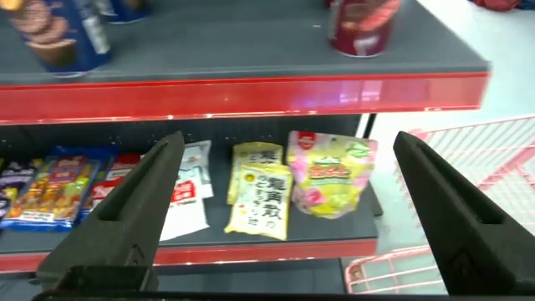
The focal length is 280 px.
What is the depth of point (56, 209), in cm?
63.0
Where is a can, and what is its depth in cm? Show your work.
Pixel: (361, 20)
Edge pixels: (330, 28), (391, 28)
Apparent size = 391 - 330 = 61 px
Physical size ~ 6.4 cm
Depth = focal length * physical size / apparent size = 280 * 6.4 / 61 = 29.4 cm
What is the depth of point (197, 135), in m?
0.767
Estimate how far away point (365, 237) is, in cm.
60.6
